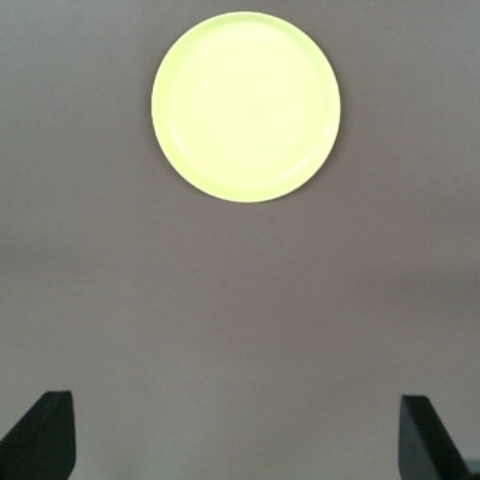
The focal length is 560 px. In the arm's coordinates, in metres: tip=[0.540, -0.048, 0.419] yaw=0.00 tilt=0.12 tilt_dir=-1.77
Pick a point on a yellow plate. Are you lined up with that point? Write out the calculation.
Yellow plate: at (245, 92)
Spot straight below the gripper: (274, 170)
Error right in the image ≈ -0.028 m
Error up in the image ≈ 0.080 m
Image right, in the arm's axes = (cos(yaw), sin(yaw)) = (cos(0.00), sin(0.00)) = (1.000, 0.000)
Image up, in the arm's axes = (-sin(yaw), cos(yaw)) = (0.000, 1.000)
Move = error right × image right + error up × image up = -0.028 × (1.000, 0.000) + 0.080 × (0.000, 1.000) = (-0.028, 0.080) m
Goal = tip + move = (0.540, -0.048) + (-0.028, 0.080) = (0.512, 0.032) m
Distance to move = √((-0.028)² + 0.080²) = 0.085 m
Lined up (within 0.02 m)? 0.085 ≥ 0.02, so no
